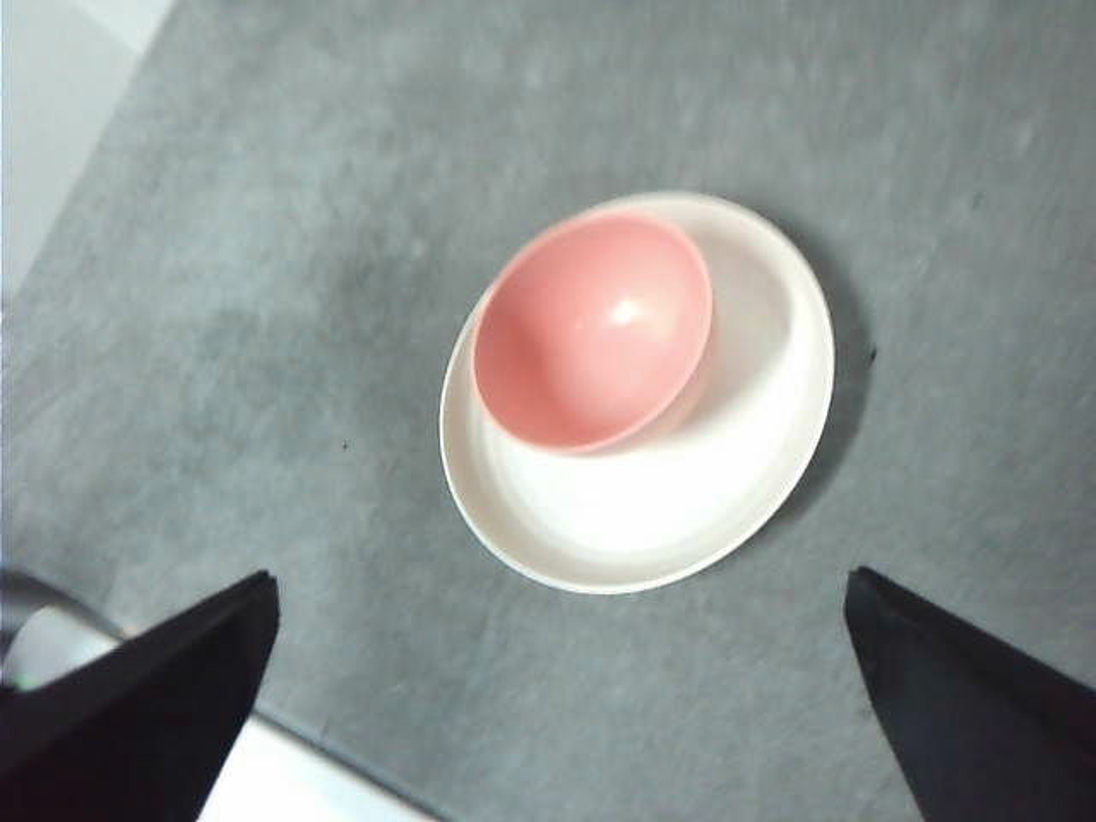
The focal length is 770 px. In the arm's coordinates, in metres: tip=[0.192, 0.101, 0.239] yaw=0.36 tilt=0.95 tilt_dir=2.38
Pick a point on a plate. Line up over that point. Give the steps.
Plate: at (687, 497)
Spot straight below the gripper: (858, 707)
Gap right in the picture ≈ -0.057 m
Gap up in the picture ≈ 0.090 m
Picture right, in the arm's axes = (cos(yaw), sin(yaw)) = (cos(0.36), sin(0.36)) = (0.936, 0.352)
Picture up, in the arm's axes = (-sin(yaw), cos(yaw)) = (-0.352, 0.936)
Move = gap right · picture right + gap up · picture up = -0.057 · (0.936, 0.352) + 0.090 · (-0.352, 0.936) = (-0.085, 0.064) m
Target = tip + move = (0.192, 0.101) + (-0.085, 0.064) = (0.107, 0.165) m
Distance to move = √((-0.085)² + 0.064²) = 0.106 m
Lined up already (within 0.02 m)? 0.106 ≥ 0.02, so no
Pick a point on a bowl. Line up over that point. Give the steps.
Bowl: at (591, 327)
Spot straight below the gripper: (858, 707)
Gap right in the picture ≈ -0.102 m
Gap up in the picture ≈ 0.190 m
Picture right, in the arm's axes = (cos(yaw), sin(yaw)) = (cos(0.36), sin(0.36)) = (0.936, 0.352)
Picture up, in the arm's axes = (-sin(yaw), cos(yaw)) = (-0.352, 0.936)
Move = gap right · picture right + gap up · picture up = -0.102 · (0.936, 0.352) + 0.190 · (-0.352, 0.936) = (-0.162, 0.142) m
Target = tip + move = (0.192, 0.101) + (-0.162, 0.142) = (0.030, 0.243) m
Distance to move = √((-0.162)² + 0.142²) = 0.215 m
Lined up already (within 0.02 m)? 0.215 ≥ 0.02, so no
